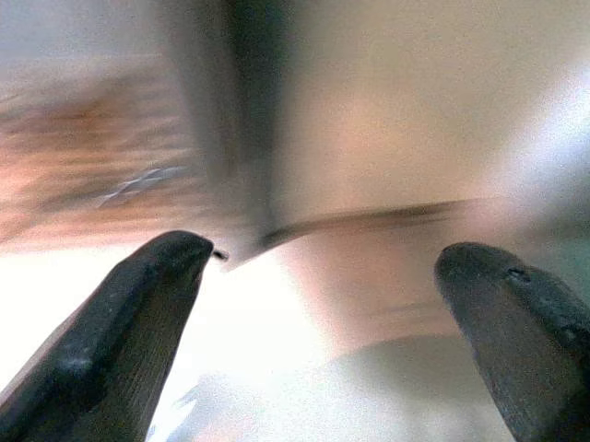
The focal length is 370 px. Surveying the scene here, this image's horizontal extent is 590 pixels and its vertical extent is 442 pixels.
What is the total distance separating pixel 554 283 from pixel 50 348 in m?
0.091

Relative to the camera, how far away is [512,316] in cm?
7.3

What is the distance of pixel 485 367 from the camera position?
0.283 feet

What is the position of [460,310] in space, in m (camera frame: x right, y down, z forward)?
(0.042, 0.024, 0.095)

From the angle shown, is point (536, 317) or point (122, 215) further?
point (122, 215)

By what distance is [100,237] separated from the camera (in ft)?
2.762

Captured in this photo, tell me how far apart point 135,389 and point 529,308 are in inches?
2.86

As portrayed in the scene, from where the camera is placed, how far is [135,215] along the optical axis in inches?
33.30

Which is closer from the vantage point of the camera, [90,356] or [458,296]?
[90,356]

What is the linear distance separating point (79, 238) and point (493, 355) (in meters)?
0.930

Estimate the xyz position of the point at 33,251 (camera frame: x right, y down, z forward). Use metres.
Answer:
(-0.591, 0.080, 0.834)

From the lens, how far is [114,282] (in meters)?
0.070

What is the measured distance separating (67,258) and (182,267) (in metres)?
0.884

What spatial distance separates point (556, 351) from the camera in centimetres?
6.2

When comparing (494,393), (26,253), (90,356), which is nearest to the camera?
(90,356)

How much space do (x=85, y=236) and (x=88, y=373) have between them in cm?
90.6

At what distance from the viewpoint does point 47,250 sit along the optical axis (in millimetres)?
835

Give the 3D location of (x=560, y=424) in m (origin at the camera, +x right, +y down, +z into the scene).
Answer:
(0.047, 0.037, 0.067)

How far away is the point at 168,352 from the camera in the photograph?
8.0 centimetres

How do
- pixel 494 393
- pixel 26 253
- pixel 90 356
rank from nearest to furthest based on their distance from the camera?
pixel 90 356 < pixel 494 393 < pixel 26 253

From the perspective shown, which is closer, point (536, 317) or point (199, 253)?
point (536, 317)

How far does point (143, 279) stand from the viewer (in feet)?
0.227
